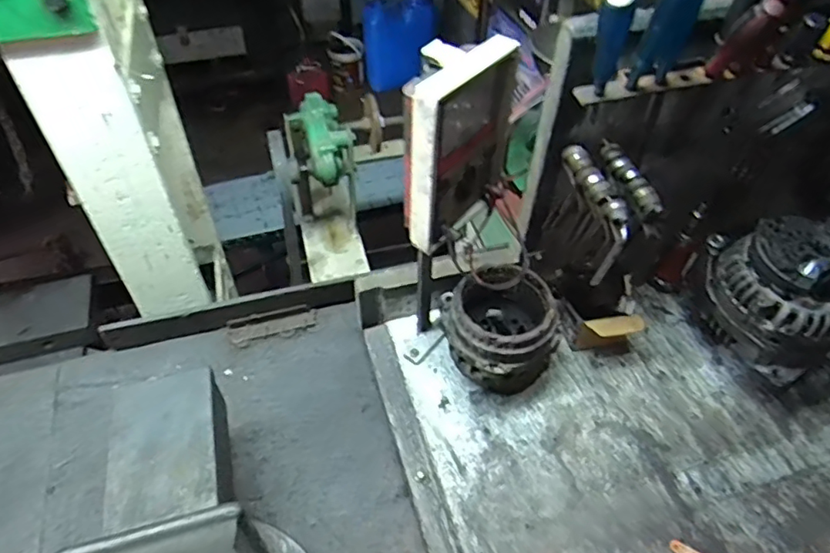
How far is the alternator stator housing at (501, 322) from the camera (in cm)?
72.5
